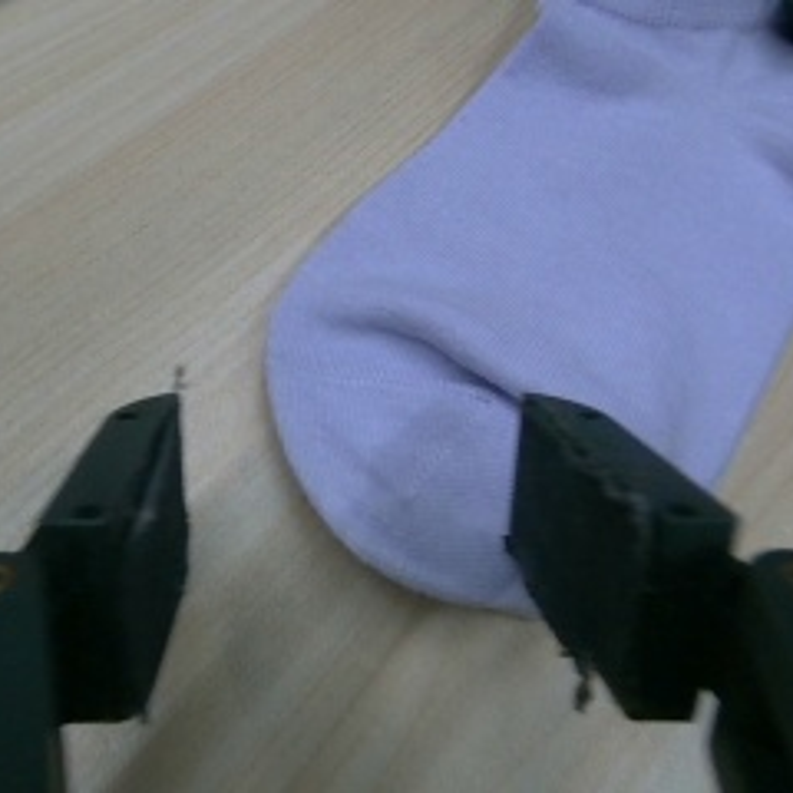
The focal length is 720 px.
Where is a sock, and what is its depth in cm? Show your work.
Pixel: (579, 259)
Edges: (422, 152), (762, 392)
Apparent span = √((762 − 422)² + (392 − 152)²) = 416 px
True span ≈ 8.5 cm
Depth = focal length × true span ÷ apparent span = 720 × 8.5 ÷ 416 = 14.7 cm
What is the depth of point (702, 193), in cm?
15.9
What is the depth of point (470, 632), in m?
0.117
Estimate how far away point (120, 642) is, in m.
0.070
